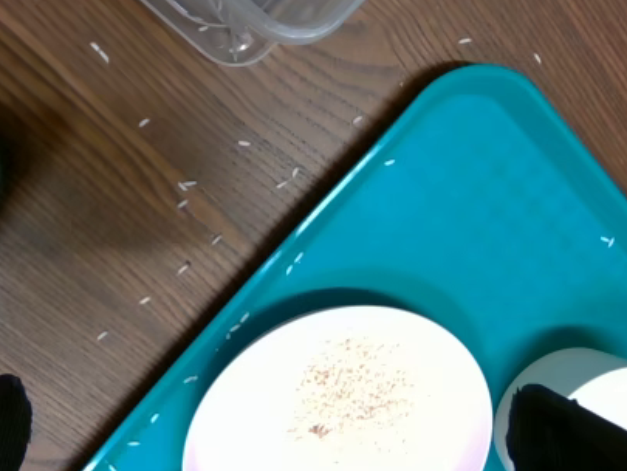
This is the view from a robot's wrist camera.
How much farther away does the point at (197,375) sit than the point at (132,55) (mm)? Around 46 mm, I think.
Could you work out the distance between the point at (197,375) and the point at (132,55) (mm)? Best guess: 172 mm.
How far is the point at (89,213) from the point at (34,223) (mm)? ~27 mm
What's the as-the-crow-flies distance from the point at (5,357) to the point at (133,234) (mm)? Just about 94 mm.
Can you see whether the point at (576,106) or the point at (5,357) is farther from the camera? The point at (576,106) is further.
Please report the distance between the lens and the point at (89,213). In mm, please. Roughly 244 mm from the viewpoint.
